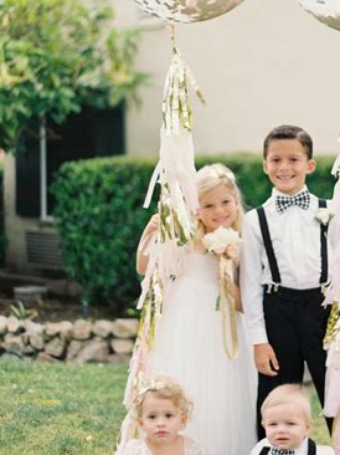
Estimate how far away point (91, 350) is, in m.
7.754
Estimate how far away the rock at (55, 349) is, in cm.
780.9
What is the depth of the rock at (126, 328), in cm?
784.4
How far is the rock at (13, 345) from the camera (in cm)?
771.1
